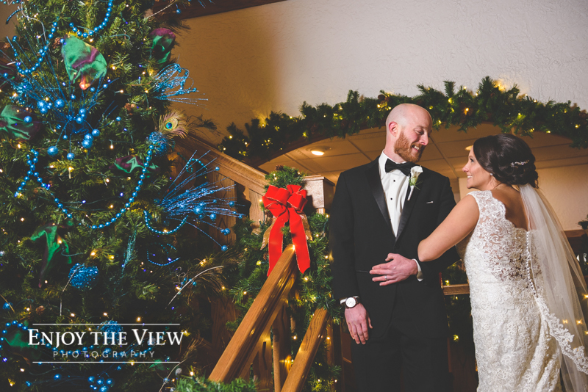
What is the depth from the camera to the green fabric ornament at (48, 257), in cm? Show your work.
Edge pixels: (40, 226), (40, 287)
Actual size across the view ≈ 25.9 cm
Size in the image = 287 − 226 = 61 px
Focal length ≈ 420 px
Distance = focal length × actual size ÷ size in the image = 420 × 25.9 ÷ 61 = 178.3 cm
